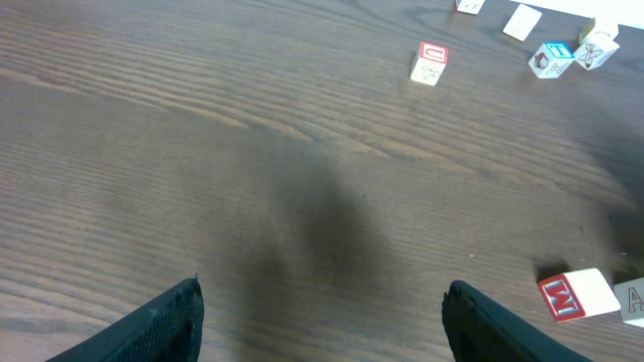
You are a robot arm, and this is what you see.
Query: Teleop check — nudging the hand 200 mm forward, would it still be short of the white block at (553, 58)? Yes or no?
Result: yes
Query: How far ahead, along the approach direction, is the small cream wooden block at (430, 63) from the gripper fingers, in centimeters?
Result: 29.6 cm
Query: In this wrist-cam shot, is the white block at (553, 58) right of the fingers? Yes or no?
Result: yes
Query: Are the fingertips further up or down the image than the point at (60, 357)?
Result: up
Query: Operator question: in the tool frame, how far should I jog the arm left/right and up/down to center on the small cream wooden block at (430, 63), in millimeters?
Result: 112 mm to the right / 32 mm up
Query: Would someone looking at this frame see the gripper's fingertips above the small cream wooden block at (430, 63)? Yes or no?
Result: no
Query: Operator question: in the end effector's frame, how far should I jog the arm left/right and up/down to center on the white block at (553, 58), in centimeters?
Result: 26.8 cm to the right / 3.4 cm up
